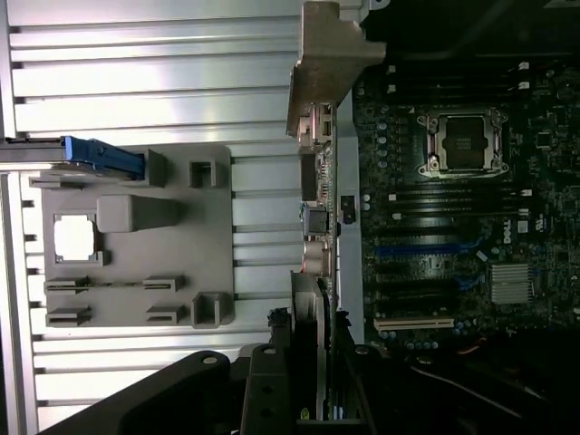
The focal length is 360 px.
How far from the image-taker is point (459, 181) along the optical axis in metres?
0.395

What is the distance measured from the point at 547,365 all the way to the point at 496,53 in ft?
1.050

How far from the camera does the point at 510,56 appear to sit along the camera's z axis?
385mm

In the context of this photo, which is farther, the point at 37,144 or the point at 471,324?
the point at 471,324

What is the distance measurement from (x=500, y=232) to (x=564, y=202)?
80mm

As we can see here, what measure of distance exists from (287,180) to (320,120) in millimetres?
274

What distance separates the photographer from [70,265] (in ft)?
1.309

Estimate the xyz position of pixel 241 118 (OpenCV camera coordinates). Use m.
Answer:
(-0.055, -0.120, 0.411)

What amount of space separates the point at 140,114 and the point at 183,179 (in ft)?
0.301

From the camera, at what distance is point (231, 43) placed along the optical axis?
406 millimetres

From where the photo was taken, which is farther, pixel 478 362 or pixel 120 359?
pixel 120 359

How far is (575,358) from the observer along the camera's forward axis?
348 millimetres

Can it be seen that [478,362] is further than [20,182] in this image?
No

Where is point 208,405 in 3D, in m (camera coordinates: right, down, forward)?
(-0.022, 0.050, 0.096)

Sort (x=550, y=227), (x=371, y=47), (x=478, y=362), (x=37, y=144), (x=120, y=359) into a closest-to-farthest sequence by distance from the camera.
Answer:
(x=371, y=47)
(x=37, y=144)
(x=478, y=362)
(x=550, y=227)
(x=120, y=359)

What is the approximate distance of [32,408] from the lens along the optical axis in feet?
1.410

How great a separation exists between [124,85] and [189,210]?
0.539 feet

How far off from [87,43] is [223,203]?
24.4 centimetres

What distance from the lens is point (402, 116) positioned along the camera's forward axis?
393mm

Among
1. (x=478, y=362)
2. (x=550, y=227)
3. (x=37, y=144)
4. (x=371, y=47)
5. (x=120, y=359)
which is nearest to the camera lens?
(x=371, y=47)

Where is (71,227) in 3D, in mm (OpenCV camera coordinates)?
(-244, 7, 395)

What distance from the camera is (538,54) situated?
1.261ft

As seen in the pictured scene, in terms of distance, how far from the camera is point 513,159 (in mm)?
396
